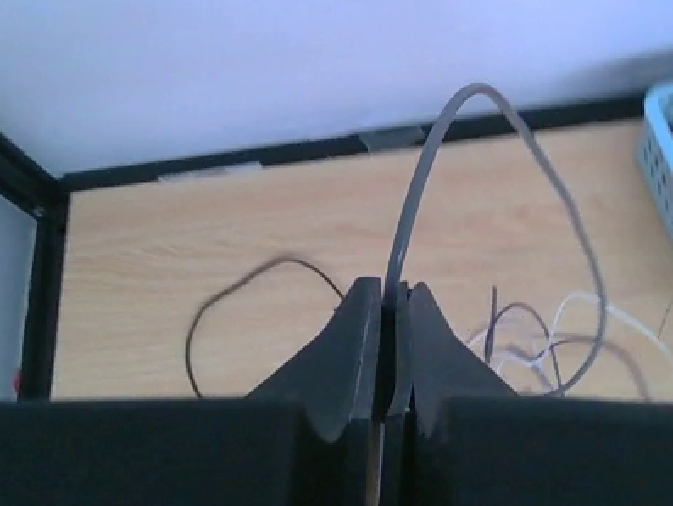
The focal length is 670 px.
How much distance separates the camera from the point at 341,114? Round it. 57 centimeters.
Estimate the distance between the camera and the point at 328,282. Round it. 53 centimeters.
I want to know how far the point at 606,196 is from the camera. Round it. 52 centimeters.
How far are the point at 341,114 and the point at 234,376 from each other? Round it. 23 centimeters.
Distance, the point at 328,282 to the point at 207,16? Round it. 22 centimeters.
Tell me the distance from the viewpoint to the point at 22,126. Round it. 55 centimeters.
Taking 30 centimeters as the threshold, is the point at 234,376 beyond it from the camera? Yes.
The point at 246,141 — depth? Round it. 59 centimeters.
